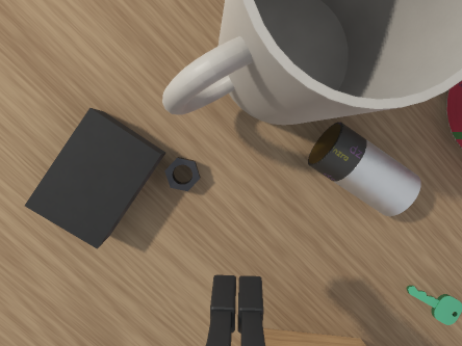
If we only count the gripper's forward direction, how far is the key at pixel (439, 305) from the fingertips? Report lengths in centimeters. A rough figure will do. ~7 centimeters
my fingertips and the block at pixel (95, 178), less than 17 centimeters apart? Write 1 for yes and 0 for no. 1
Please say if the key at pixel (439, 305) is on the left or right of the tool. Right
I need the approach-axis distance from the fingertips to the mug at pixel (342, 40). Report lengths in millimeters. ~129 millimeters
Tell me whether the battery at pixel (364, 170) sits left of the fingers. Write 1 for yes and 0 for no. 0
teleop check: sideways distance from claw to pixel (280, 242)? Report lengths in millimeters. Right: 28 millimeters
